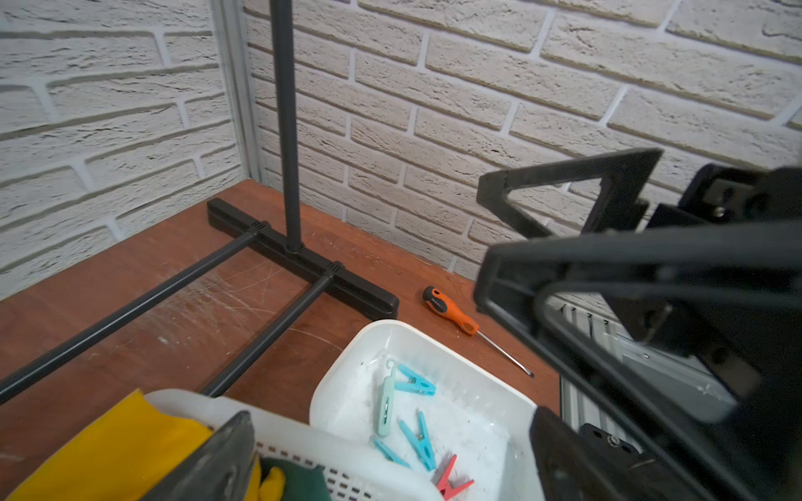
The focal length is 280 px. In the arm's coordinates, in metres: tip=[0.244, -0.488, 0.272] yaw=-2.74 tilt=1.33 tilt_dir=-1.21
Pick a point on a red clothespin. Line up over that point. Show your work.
Red clothespin: pixel (445, 484)
Going straight down, the gripper lands: below the picture
Error right in the picture ≈ 0.094 m
Error up in the picture ≈ 0.039 m
Picture right, in the arm's axes = (cos(yaw), sin(yaw)) = (cos(-2.74), sin(-2.74)) = (-0.920, -0.391)
Picture up, in the arm's axes = (-sin(yaw), cos(yaw)) = (0.391, -0.920)
Move = error right × picture right + error up × picture up = 0.094 × (-0.920, -0.391) + 0.039 × (0.391, -0.920) = (-0.071, -0.073) m
New position = tip + move = (0.244, -0.488) + (-0.071, -0.073) = (0.173, -0.561) m
Length of the move = √((-0.071)² + (-0.073)²) = 0.102 m
Already lined up (within 0.02 m)? 0.102 ≥ 0.02, so no
